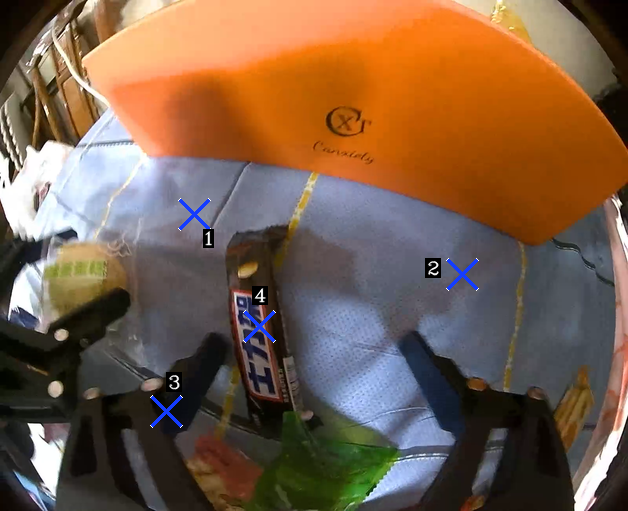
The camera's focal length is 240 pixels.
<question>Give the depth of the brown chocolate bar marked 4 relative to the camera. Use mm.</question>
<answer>91</answer>
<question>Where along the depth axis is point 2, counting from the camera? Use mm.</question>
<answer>118</answer>
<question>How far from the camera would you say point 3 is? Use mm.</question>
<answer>52</answer>
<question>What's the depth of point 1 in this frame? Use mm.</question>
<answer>131</answer>
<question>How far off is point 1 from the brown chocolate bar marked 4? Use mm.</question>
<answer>85</answer>
